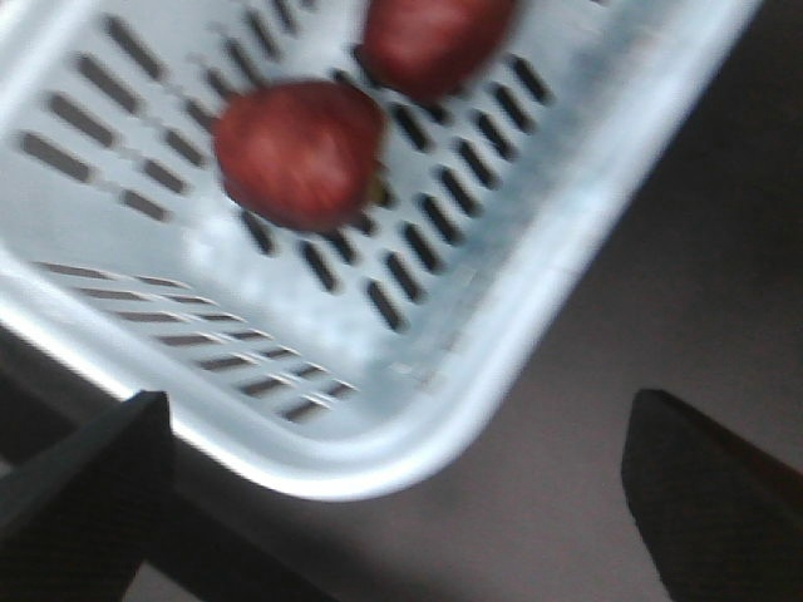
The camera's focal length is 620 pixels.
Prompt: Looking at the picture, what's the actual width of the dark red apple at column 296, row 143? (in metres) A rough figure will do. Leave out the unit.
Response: 0.08

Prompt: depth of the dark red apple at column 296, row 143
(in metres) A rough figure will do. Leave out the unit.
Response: 0.28

